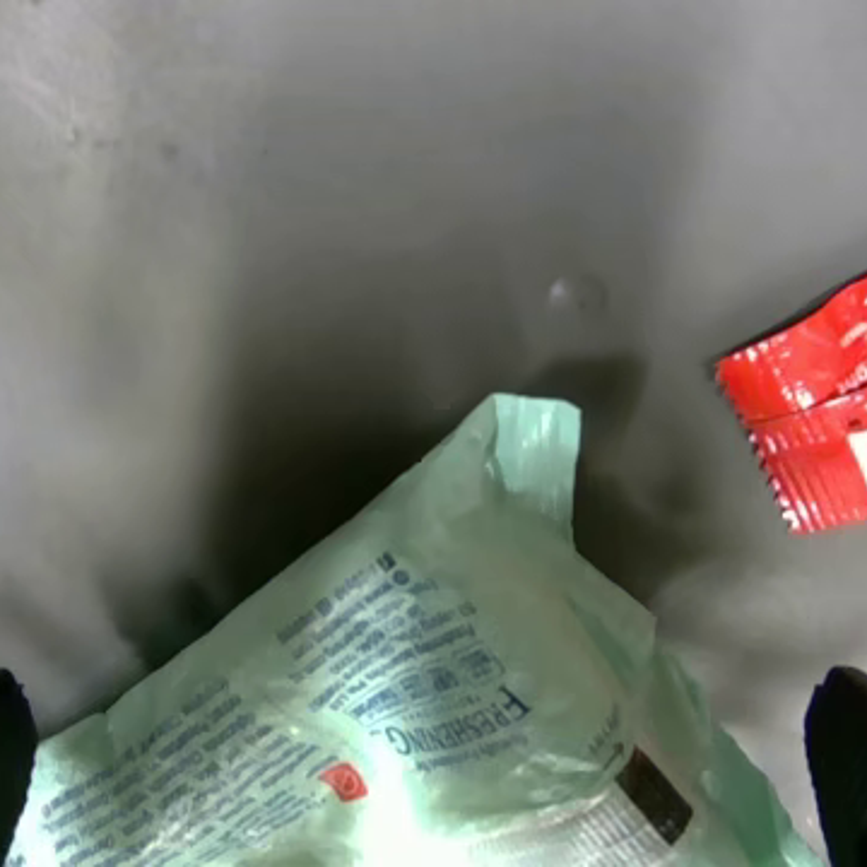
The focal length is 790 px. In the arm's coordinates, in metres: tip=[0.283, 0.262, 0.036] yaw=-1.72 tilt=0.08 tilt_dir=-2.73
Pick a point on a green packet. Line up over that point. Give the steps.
Green packet: pixel (434, 709)
Where the gripper would land: (415, 711)
Error right in the image ~ 0.002 m
Error up in the image ~ 0.007 m
Image right, in the arm's axes = (cos(yaw), sin(yaw)) = (cos(-1.72), sin(-1.72)) = (-0.149, -0.989)
Image up, in the arm's axes = (-sin(yaw), cos(yaw)) = (0.989, -0.149)
Move = error right * image right + error up * image up = 0.002 * (-0.149, -0.989) + 0.007 * (0.989, -0.149) = (0.007, -0.003) m
Goal = tip + move = (0.283, 0.262) + (0.007, -0.003) = (0.290, 0.259) m
Distance to move = sqrt(0.007**2 + (-0.003)**2) = 0.008 m
Lined up already (within 0.02 m)? 0.008 < 0.02, so yes
